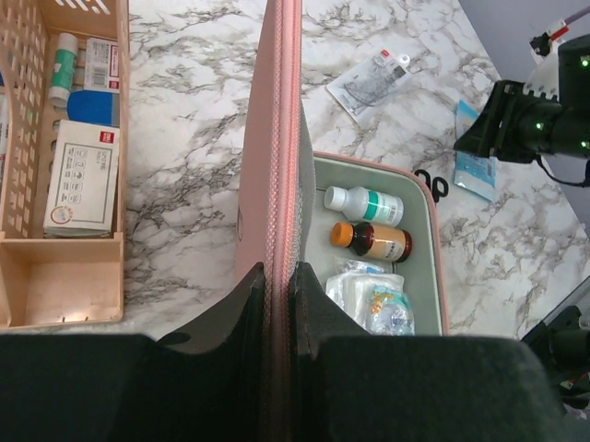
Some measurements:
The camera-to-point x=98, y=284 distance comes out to 353 millimeters.
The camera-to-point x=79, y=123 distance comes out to 352 millimeters.
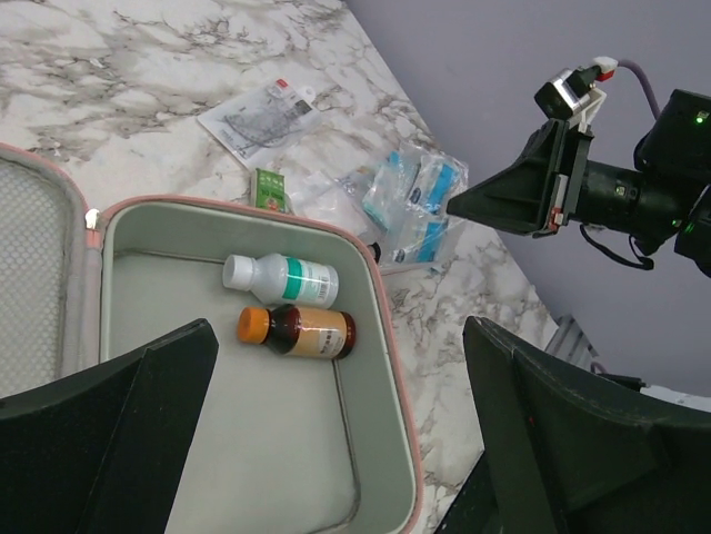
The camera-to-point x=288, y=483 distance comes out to 347 millimeters.
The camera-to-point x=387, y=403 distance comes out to 362 millimeters.
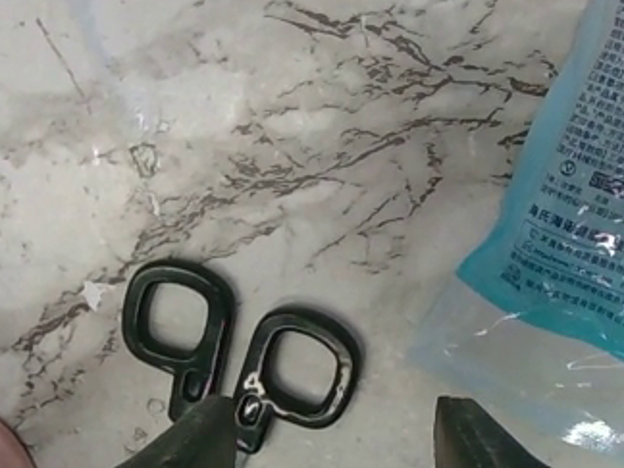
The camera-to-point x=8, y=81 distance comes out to 211 millimeters.
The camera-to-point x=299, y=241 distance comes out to 198 millimeters.
